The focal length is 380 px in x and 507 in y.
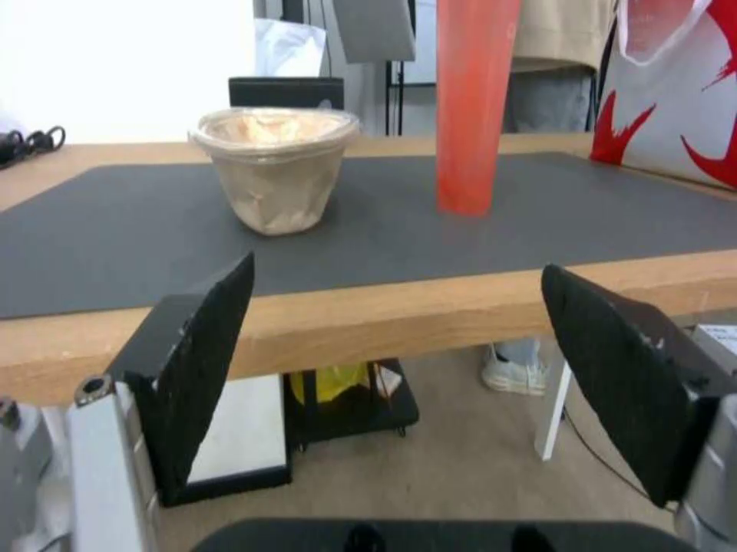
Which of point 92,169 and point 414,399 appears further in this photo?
point 414,399

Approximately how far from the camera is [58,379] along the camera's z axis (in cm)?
19.2

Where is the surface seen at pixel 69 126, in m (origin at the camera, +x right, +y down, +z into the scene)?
(-0.579, -0.222, 0.713)

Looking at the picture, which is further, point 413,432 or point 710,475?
point 413,432

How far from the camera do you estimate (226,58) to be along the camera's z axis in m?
0.738

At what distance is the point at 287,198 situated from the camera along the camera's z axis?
0.958ft

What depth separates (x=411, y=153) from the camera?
25.09 inches

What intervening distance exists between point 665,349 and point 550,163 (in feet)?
1.871

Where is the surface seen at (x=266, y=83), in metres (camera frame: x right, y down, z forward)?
(-0.168, -0.246, 0.621)

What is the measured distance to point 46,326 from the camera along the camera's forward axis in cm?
21.1

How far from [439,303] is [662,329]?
0.503 ft

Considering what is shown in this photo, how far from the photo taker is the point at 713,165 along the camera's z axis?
45.4 centimetres

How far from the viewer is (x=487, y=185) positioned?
362 mm

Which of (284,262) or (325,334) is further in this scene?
(284,262)

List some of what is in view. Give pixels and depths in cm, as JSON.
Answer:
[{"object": "beige bowl", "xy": [274, 175], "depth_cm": 27.2}, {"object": "red cup", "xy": [470, 106], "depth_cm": 33.0}]

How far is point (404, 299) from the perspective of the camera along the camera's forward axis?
0.241 meters

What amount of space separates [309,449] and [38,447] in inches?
45.18

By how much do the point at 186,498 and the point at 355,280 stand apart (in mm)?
1009
